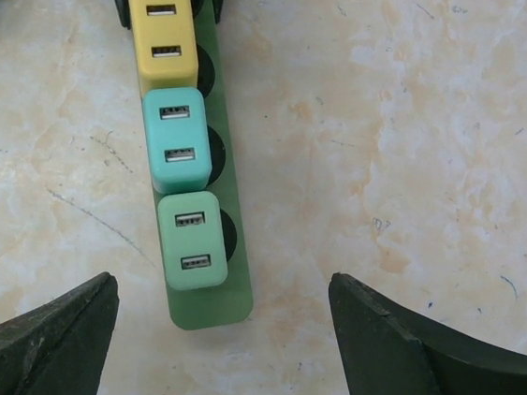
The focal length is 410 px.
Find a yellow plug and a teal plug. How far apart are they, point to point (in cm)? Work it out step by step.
Yellow plug: at (162, 22), depth ≈ 16.9 cm
Teal plug: at (173, 107), depth ≈ 17.0 cm
Difference across the image ≈ 3.6 cm
Depth difference = 17.0 - 16.9 = 0.1 cm
Total distance = √(difference across the image² + depth difference²) = √(3.6² + 0.1²) = 3.6 cm
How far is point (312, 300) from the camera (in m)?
0.253
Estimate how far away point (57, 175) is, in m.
0.238
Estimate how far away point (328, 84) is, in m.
0.257
